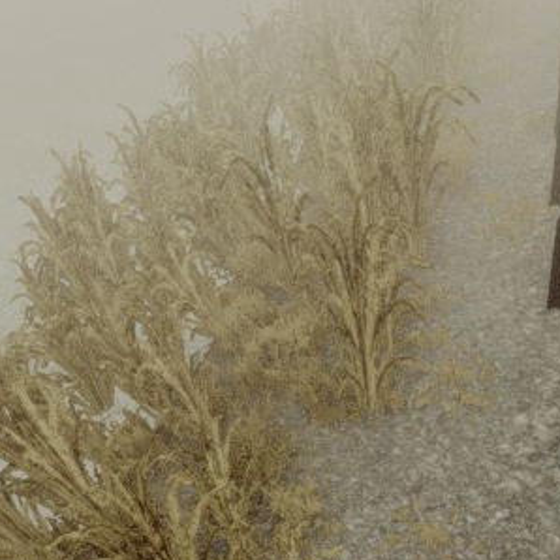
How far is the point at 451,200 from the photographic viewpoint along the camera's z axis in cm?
790

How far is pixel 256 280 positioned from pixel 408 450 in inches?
120

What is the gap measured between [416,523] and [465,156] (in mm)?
5072

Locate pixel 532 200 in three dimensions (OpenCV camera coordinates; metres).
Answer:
(2.93, -0.86, 7.48)

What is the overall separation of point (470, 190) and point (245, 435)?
515cm

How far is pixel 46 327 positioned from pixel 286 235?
238cm

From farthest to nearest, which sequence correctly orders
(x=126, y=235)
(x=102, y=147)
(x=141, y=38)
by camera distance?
(x=141, y=38), (x=102, y=147), (x=126, y=235)

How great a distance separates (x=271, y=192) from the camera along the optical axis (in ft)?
18.5

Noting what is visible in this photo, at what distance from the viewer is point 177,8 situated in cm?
3104

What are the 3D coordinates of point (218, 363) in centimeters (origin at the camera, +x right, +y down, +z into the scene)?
(-63, 88, 603)

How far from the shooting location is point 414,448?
4.56m

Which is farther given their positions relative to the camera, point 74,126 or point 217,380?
point 74,126

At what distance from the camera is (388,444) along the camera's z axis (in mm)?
4631

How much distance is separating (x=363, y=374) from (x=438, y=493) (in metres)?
1.08

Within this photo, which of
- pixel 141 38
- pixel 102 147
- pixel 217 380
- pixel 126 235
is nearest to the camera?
pixel 217 380

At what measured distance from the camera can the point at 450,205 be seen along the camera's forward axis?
7.78 m

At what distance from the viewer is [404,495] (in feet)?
13.8

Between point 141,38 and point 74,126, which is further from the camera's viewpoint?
point 141,38

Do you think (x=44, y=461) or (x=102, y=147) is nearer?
(x=44, y=461)

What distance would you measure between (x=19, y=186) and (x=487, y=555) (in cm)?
1288

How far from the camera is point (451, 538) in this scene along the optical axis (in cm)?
384

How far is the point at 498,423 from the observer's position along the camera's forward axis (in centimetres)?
463

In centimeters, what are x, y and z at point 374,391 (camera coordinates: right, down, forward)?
(76, 93, 485)
